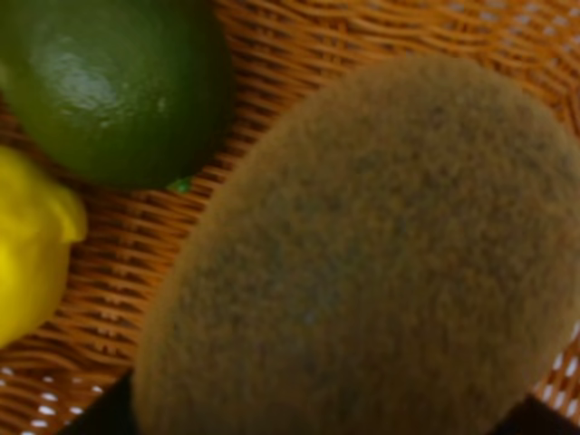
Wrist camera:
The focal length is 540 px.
1. What distance is the spot at (x=198, y=66) from the camera at in mm? Return JSON.
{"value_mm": 157}
2. Looking at this photo, is the spot at (x=52, y=297) farther from the camera than the spot at (x=239, y=68)? Return JSON.
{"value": false}
3. Tell me how far it is between the spot at (x=239, y=68) and the spot at (x=125, y=101). Report lengths in mm. Return JSON.
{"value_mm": 62}
4. How far is the spot at (x=52, y=297) away from the spot at (x=84, y=320) in mm? Return JSON.
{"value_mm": 33}
